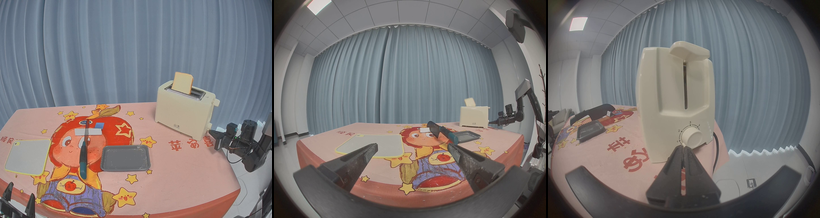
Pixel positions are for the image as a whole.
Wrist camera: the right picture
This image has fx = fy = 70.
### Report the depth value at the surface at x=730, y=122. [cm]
Approximately 81.0 cm.

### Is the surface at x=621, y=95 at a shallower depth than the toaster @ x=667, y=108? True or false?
False.

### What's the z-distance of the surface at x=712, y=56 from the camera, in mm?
Approximately 708 mm.

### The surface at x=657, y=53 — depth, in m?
Approximately 0.069 m.

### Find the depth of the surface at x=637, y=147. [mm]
Approximately 125 mm.

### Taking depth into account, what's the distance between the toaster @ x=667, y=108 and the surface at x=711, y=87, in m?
Approximately 0.079 m.

